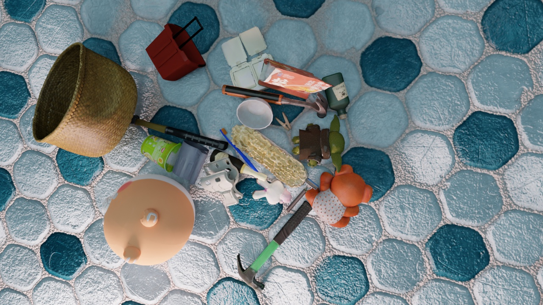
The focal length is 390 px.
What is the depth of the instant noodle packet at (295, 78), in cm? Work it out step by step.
Opposite edges: (263, 64), (332, 86)
Actual span parallel to the image plane ≈ 19.6 cm
Span in pixels = √((332 - 263)² + (86 - 64)²) = 72 px
Depth = focal length · actual span / span in pixels = 390 · 19.6 / 72 = 106.2 cm
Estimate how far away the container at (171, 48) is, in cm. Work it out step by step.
Opposite edges: (148, 56), (203, 28)
Actual span parallel to the image plane ≈ 18.5 cm
Span in pixels = √((203 - 148)² + (56 - 28)²) = 62 px
Depth = focal length · actual span / span in pixels = 390 · 18.5 / 62 = 116.4 cm
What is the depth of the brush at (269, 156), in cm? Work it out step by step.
Opposite edges: (233, 127), (304, 182)
Actual span parallel to the image plane ≈ 27.4 cm
Span in pixels = √((304 - 233)² + (182 - 127)²) = 90 px
Depth = focal length · actual span / span in pixels = 390 · 27.4 / 90 = 118.7 cm
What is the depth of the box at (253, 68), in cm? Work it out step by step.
Opposite edges: (239, 33), (265, 88)
Actual span parallel to the image plane ≈ 18.4 cm
Span in pixels = √((265 - 239)² + (88 - 33)²) = 61 px
Depth = focal length · actual span / span in pixels = 390 · 18.4 / 61 = 117.6 cm
